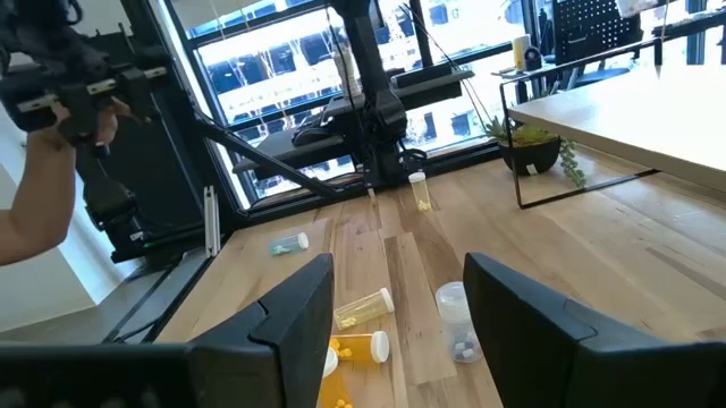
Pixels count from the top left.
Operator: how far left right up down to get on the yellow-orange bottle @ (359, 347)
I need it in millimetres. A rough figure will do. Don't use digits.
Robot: Left by twenty-two millimetres and down by one hundred eighty-five millimetres
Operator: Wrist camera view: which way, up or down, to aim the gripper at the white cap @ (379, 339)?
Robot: Down
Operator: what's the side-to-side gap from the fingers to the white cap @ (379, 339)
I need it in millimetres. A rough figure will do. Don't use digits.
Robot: Left by four millimetres
